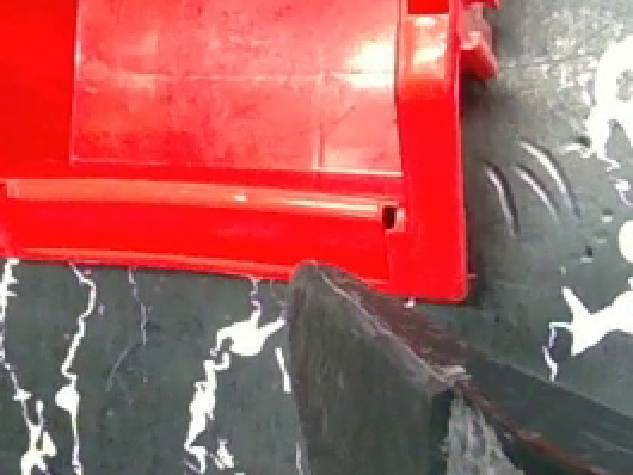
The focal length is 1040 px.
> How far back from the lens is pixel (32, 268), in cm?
29.2 cm.
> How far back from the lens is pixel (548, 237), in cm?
25.7 cm.
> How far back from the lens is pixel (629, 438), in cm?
9.1 cm.
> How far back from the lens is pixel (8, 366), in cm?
29.5 cm.
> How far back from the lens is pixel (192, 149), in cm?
27.4 cm.
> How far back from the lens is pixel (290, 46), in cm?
26.7 cm.
